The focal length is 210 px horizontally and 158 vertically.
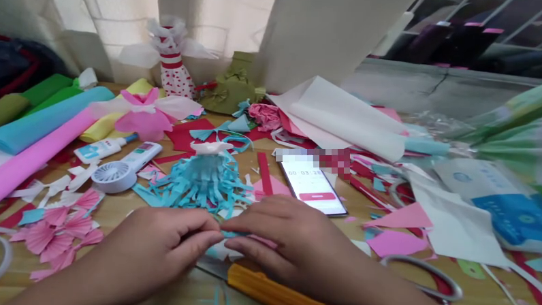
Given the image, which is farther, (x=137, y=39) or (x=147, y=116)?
(x=137, y=39)

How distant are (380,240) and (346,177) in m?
0.133

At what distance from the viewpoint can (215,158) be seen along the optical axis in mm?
271

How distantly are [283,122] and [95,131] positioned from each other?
14.84 inches

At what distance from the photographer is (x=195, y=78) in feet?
1.683

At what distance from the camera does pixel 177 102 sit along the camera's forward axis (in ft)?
1.095

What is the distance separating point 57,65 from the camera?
0.388m

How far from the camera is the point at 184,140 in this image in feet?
1.318

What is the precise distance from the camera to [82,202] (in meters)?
0.250

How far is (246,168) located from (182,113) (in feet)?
0.597

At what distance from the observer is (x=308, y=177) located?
0.416 metres

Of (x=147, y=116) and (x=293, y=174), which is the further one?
(x=293, y=174)

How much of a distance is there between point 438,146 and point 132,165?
0.604m

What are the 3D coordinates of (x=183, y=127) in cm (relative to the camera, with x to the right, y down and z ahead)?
(-18.4, -6.9, 42.3)

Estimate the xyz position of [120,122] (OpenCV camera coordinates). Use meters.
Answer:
(-0.256, -0.067, 0.314)

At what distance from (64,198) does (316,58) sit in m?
0.596

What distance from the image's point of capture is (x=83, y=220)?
238 millimetres

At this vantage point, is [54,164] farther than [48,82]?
No

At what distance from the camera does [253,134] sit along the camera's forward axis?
0.482m

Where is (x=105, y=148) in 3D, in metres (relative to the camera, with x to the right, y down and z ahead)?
(-0.279, -0.006, 0.311)

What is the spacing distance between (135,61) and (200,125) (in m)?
0.233
